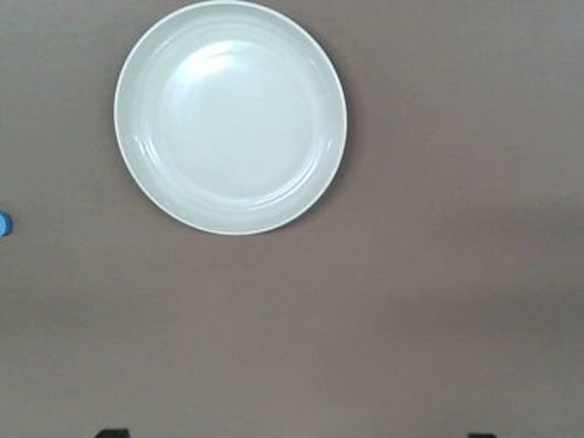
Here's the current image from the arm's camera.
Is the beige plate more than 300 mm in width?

no

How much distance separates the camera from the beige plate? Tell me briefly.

About 508 mm.

